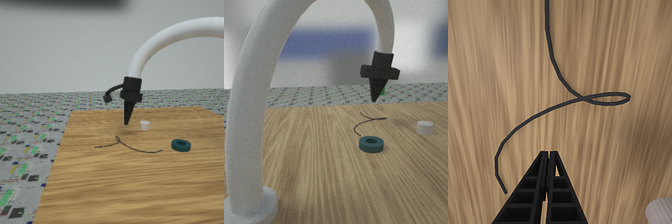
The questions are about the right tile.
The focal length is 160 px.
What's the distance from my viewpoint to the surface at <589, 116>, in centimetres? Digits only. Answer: 16.9
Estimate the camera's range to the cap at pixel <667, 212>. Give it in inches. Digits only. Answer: 6.8
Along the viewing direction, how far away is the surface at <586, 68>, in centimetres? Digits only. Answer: 15.3
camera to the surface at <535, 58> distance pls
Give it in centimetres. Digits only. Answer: 15.6
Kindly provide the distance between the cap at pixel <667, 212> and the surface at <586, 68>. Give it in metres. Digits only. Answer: 0.183
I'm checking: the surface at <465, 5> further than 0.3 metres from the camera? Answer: no
